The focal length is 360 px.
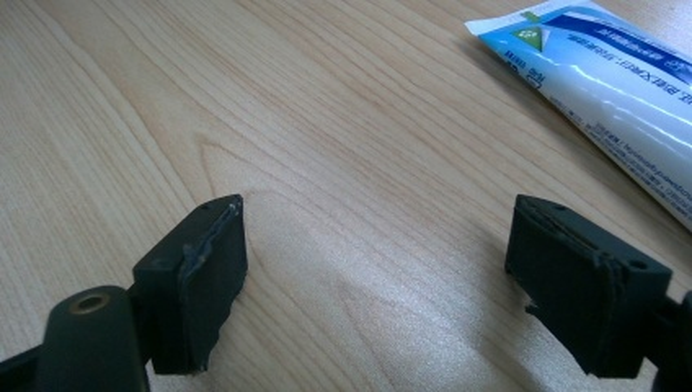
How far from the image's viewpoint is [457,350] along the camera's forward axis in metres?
0.093

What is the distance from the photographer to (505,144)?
0.125 meters

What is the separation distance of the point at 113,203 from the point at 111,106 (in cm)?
4.4

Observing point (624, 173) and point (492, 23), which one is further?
point (492, 23)

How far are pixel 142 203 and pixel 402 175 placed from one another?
0.085 meters

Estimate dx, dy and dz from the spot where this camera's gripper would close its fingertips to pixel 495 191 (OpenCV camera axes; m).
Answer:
(0.040, -0.008, 0.003)

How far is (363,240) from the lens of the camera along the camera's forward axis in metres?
0.108

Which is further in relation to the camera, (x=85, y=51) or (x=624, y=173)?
(x=85, y=51)

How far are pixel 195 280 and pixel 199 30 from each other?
134 millimetres

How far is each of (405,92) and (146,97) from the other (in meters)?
0.101

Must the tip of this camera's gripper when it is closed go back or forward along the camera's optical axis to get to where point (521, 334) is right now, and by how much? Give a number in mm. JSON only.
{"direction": "back", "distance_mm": 18}

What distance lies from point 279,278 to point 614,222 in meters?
0.104

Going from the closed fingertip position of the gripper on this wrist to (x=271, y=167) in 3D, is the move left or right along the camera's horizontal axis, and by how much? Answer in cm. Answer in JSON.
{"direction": "left", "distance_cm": 3.4}

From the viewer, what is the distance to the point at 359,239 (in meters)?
0.108

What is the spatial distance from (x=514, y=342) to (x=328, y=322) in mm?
50

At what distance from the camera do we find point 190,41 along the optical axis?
0.153 m

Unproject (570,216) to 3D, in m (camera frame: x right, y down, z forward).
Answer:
(0.049, 0.005, 0.077)

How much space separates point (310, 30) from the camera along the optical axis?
156 mm

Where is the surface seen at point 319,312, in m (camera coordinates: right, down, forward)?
(-0.007, 0.032, 0.098)

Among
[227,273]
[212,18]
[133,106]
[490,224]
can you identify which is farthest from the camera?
[212,18]

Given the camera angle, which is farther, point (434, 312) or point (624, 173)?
point (624, 173)

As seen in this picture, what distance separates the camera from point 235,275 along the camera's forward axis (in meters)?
0.082

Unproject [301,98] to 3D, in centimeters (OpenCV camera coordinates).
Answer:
(-1.7, -3.7, 13.6)

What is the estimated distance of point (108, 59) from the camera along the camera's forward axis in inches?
5.81

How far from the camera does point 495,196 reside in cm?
11.5

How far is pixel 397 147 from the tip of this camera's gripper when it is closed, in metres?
0.028

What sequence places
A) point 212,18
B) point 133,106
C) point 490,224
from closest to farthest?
1. point 490,224
2. point 133,106
3. point 212,18
